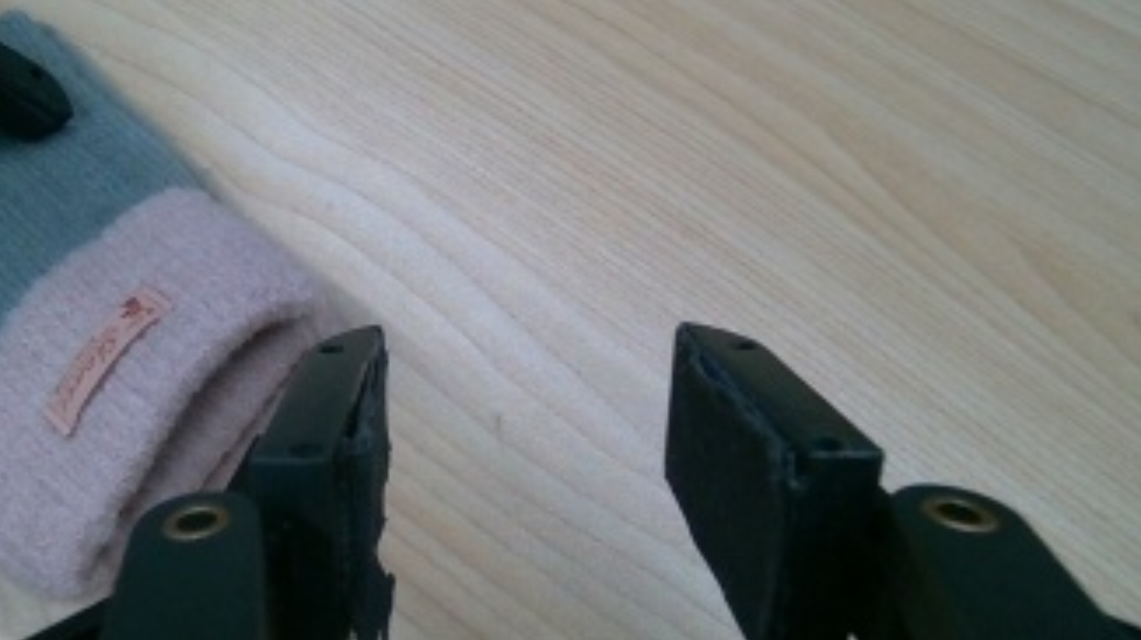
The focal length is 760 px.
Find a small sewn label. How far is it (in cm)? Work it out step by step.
Location: (148, 306)
Endpoints: (52, 421), (154, 292)
Size in pixels = √((154 - 52)² + (421 - 292)²) = 164 px
True size ≈ 3.0 cm
Depth = focal length × true size / size in pixels = 760 × 3.0 / 164 = 13.9 cm
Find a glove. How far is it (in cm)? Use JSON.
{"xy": [96, 361], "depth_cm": 14.5}
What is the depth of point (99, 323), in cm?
14.9
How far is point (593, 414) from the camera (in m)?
0.184
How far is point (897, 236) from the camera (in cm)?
21.0
